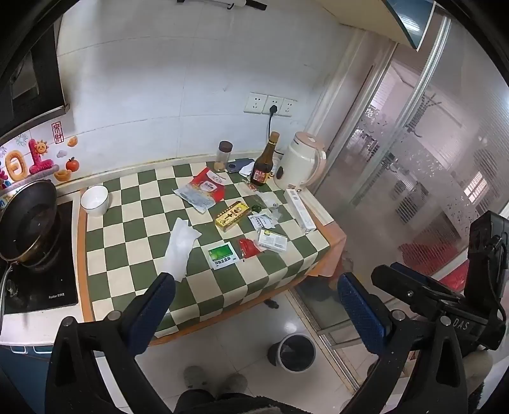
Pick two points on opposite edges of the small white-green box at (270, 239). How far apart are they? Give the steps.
Actual size ≈ 10.2 cm
Edge pixels: (258, 235), (286, 246)
Size in the image = sqrt((286 - 258)^2 + (246 - 235)^2) = 30 px
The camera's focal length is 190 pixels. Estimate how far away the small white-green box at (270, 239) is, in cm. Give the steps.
Depth = focal length * actual size / size in the image = 190 * 10.2 / 30 = 64.6 cm
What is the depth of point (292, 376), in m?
0.956
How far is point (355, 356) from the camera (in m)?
1.112
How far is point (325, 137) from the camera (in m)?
0.885
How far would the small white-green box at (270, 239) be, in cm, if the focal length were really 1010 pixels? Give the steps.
Depth = focal length * actual size / size in the image = 1010 * 10.2 / 30 = 343.4 cm
